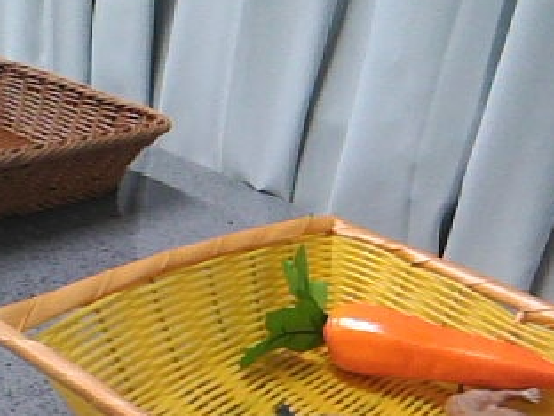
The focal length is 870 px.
Depth estimate for the spot at pixel (x=482, y=80), please.
Answer:
68.0 centimetres
farther from camera: the spot at pixel (x=31, y=105) or the spot at pixel (x=86, y=59)?
Answer:
the spot at pixel (x=86, y=59)
What's the range from the camera to the spot at pixel (x=370, y=175)?
Answer:
74.2 centimetres
Which has the larger depth value, the spot at pixel (x=201, y=303) or the spot at pixel (x=537, y=285)?
Answer:
the spot at pixel (x=537, y=285)
Between the spot at pixel (x=201, y=303) and the spot at pixel (x=86, y=59), how far is it?
Answer:
52.0 centimetres
